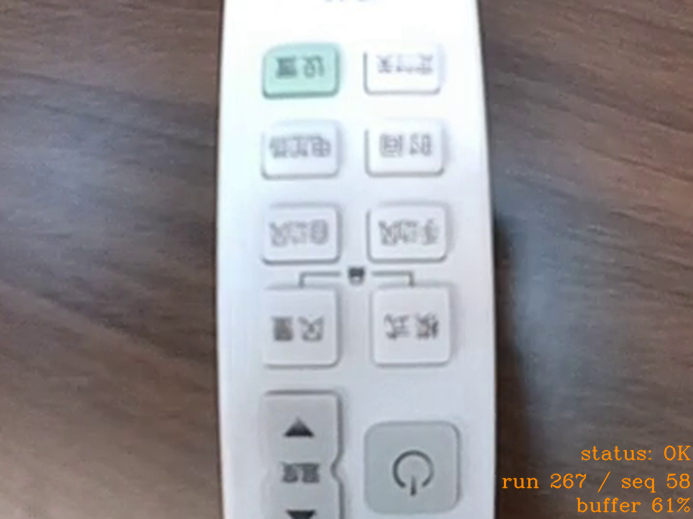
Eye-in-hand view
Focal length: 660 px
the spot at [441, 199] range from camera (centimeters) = 8.2
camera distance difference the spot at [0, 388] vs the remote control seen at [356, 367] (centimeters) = 3.3
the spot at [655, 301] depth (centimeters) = 9.9
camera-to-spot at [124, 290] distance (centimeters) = 11.1
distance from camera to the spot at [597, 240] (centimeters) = 10.1
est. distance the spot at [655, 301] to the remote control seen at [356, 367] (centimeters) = 5.4
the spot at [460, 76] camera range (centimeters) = 8.3
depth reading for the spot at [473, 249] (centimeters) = 8.1
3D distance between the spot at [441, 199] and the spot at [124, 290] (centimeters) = 6.0
